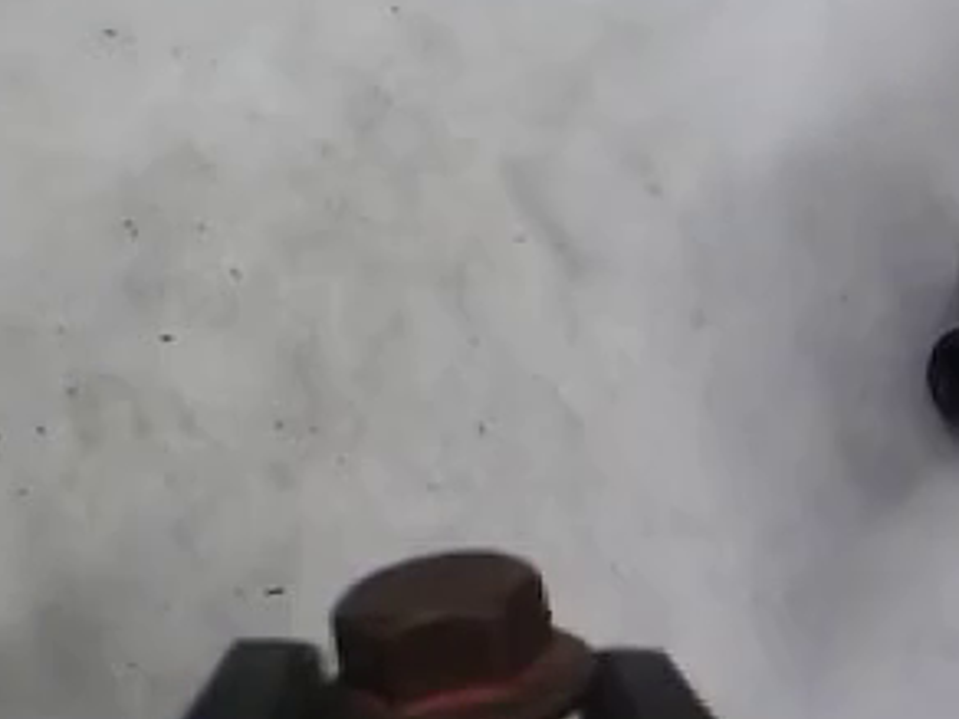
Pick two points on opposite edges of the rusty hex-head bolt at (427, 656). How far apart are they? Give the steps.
True span ~ 1.6 cm
Endpoints: (341, 673), (560, 631)
Span in pixels = sqrt((560 - 341)**2 + (673 - 631)**2) = 223 px
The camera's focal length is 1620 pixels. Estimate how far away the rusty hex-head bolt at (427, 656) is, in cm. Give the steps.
Depth = focal length * true span / span in pixels = 1620 * 1.6 / 223 = 11.6 cm
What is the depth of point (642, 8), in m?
0.305
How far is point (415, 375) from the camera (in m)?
0.255
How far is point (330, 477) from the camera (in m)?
0.242
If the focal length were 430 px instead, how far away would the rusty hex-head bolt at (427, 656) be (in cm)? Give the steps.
Depth = focal length * true span / span in pixels = 430 * 1.6 / 223 = 3.1 cm
